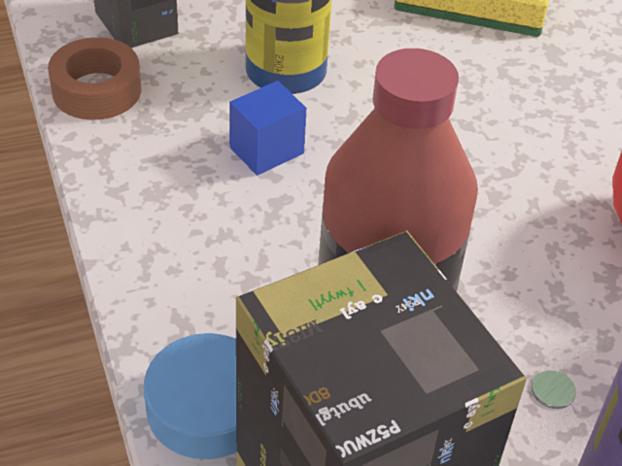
> Roughly how far is the coin at column 553, row 389 from the block at column 267, row 127 in the actual scene, in cm?
20.1 centimetres.
> Is the cylinder at column 193, row 396 out past 30 centimetres from the camera? Yes or no?
Yes.
> If you stretched a string from the spot at column 562, row 423 straight to the cylinder at column 193, row 396, how long would it be, in cm?
16.9 centimetres.
> What is the distance between the camera and the spot at column 364, row 390, in cm?
36.9 centimetres.
> Measure how far the spot at column 215, row 31 and the spot at column 217, row 454 are from each other. Use cm.
30.8 centimetres.
